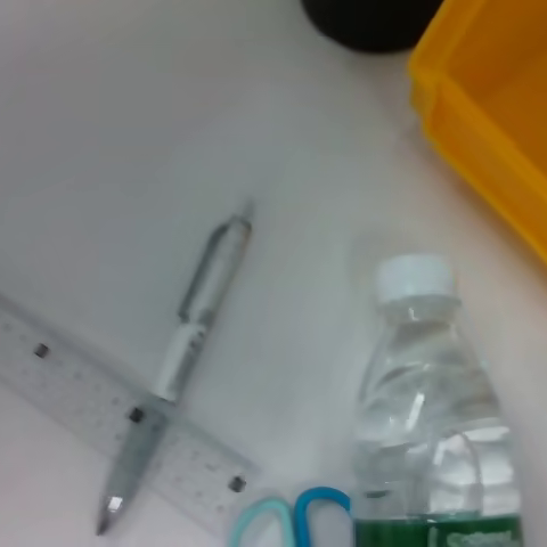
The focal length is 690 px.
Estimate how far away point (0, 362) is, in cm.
28.8
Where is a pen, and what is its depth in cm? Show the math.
Pixel: (225, 250)
Edge pixels: (161, 362), (189, 375)
Span in pixels = sqrt((189 - 161)**2 + (375 - 362)**2) = 31 px
True span ~ 1.3 cm
Distance from the camera = focal length * true span / span in pixels = 690 * 1.3 / 31 = 28.9 cm
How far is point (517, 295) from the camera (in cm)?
29.9
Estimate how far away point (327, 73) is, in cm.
33.0
